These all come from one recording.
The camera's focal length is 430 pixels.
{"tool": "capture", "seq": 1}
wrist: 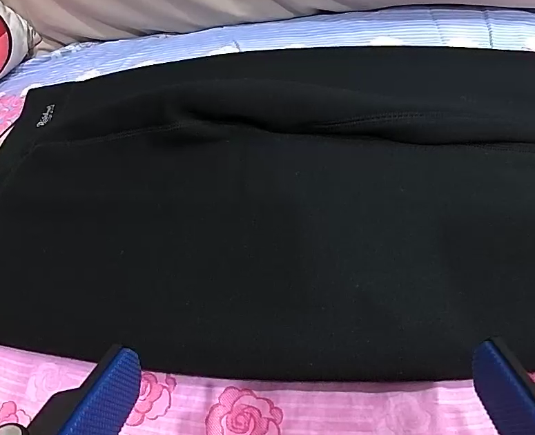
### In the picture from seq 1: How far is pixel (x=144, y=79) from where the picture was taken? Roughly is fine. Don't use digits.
forty-two centimetres

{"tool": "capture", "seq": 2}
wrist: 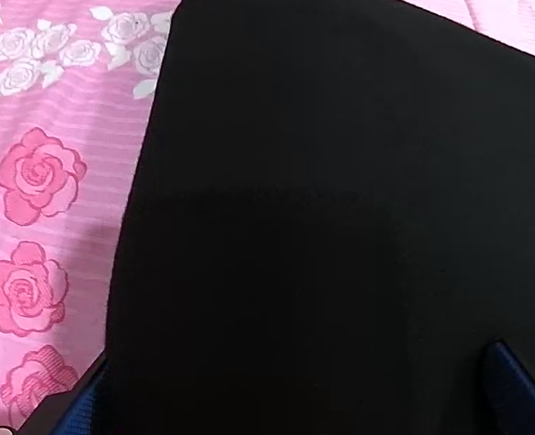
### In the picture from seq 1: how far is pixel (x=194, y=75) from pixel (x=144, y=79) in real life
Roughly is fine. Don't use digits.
six centimetres

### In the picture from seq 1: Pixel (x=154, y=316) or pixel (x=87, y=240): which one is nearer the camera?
pixel (x=154, y=316)

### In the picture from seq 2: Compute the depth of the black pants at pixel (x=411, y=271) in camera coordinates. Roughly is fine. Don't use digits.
ten centimetres

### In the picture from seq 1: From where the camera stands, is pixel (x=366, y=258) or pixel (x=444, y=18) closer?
pixel (x=366, y=258)

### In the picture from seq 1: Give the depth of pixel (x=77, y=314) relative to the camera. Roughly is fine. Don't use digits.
twenty-three centimetres

